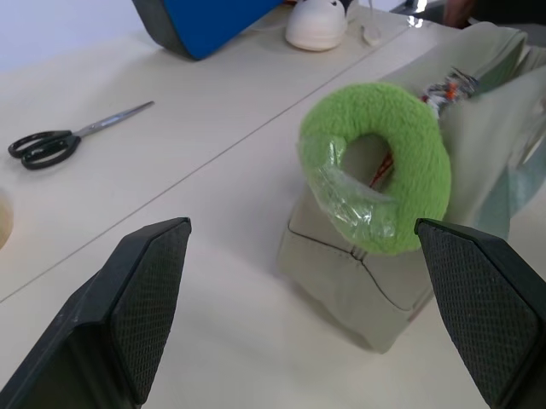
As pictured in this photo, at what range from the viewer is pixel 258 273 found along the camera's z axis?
0.842 ft

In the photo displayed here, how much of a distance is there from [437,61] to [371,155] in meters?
0.091

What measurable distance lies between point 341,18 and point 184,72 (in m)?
0.280

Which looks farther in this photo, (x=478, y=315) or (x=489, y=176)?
(x=489, y=176)

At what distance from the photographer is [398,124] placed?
5.47 inches

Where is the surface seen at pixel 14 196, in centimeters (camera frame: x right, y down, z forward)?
(-24.7, -1.0, 31.6)

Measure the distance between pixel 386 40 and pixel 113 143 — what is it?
1.671 ft

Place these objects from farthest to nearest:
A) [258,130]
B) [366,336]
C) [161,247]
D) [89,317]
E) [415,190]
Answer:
[258,130]
[366,336]
[415,190]
[161,247]
[89,317]

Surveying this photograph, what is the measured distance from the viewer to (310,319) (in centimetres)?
23.0

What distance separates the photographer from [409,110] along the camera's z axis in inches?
5.40

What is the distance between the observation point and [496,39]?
0.219m

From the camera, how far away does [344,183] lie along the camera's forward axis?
0.474 feet

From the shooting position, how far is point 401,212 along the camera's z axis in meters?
0.140

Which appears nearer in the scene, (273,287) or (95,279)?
(95,279)

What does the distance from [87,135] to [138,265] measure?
387 mm

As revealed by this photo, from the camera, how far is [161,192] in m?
0.325

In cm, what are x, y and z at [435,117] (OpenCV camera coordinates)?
(6.8, -3.8, 14.1)

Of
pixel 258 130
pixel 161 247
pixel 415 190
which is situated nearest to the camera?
pixel 161 247

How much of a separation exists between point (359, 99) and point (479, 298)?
0.099 metres

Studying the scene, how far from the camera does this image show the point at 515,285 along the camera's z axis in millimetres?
63

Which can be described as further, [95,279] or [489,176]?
[489,176]

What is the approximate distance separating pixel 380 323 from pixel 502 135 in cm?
11.8

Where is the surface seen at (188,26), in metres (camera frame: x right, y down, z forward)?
(-0.123, -0.262, 0.484)
